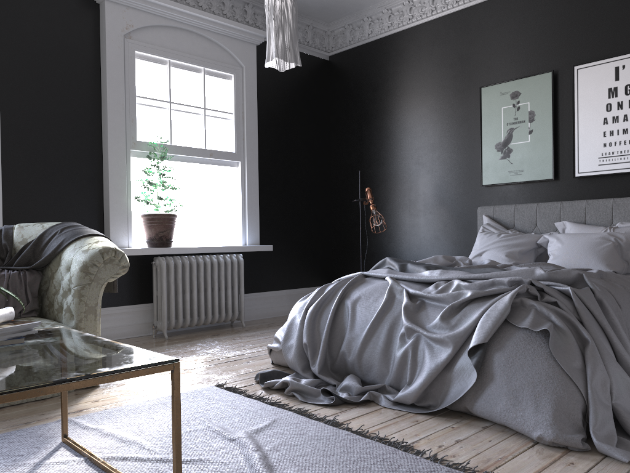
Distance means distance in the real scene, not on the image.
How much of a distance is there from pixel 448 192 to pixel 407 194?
1.91ft

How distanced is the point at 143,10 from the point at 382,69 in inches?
117

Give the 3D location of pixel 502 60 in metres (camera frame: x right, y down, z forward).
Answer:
(1.99, -1.98, 5.78)

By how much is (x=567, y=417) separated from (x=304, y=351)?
1707 millimetres

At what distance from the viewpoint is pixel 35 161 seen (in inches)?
195

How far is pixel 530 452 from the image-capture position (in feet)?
8.02

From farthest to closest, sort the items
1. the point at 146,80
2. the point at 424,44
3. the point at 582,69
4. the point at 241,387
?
the point at 424,44 > the point at 146,80 > the point at 582,69 > the point at 241,387

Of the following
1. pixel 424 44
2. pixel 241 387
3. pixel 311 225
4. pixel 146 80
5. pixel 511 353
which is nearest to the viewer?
pixel 511 353

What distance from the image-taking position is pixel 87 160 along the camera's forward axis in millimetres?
5290

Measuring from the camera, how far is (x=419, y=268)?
3.98m

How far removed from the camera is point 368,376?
11.3 ft

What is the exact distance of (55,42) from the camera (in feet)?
16.7

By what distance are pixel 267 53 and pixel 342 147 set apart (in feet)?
15.6

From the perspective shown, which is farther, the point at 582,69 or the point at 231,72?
the point at 231,72

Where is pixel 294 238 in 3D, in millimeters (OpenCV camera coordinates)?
(-270, -115, 7158)

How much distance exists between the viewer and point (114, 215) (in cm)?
533

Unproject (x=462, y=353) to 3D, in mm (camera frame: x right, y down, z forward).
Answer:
(802, 576, 2956)

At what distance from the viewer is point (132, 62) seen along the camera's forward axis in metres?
5.49

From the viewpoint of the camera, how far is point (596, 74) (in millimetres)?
5072

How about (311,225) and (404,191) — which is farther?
(311,225)

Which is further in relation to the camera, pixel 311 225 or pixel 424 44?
pixel 311 225

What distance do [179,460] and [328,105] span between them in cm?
638

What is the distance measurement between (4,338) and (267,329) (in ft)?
12.7
